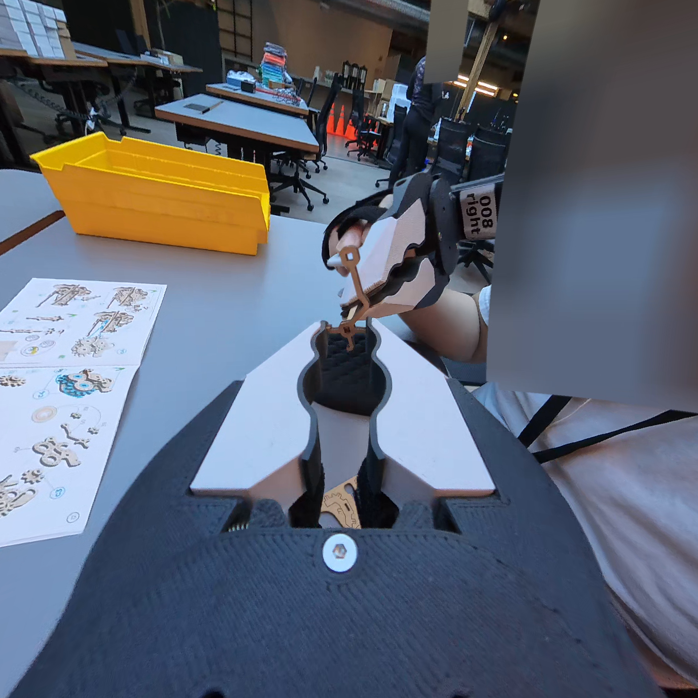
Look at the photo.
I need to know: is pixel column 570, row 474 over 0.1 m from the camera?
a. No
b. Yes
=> b. Yes
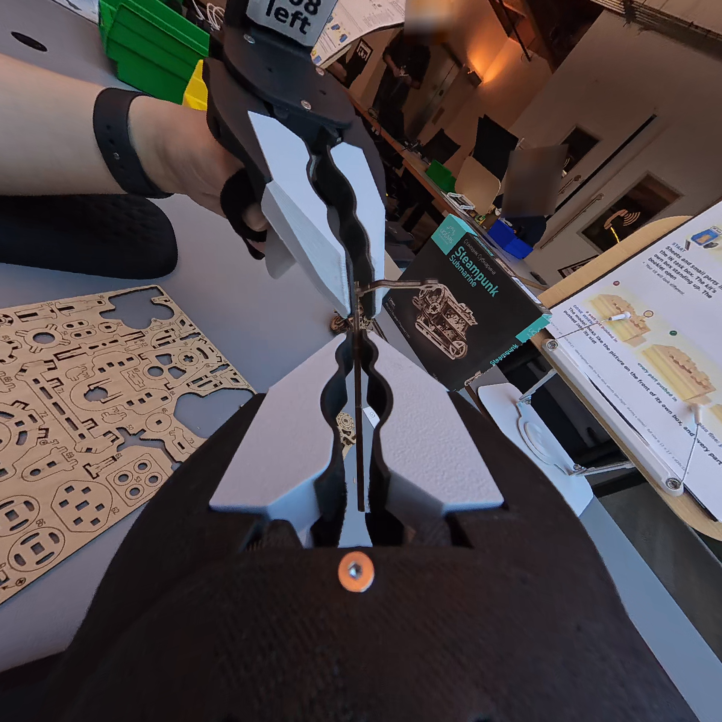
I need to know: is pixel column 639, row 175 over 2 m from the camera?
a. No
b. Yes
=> b. Yes
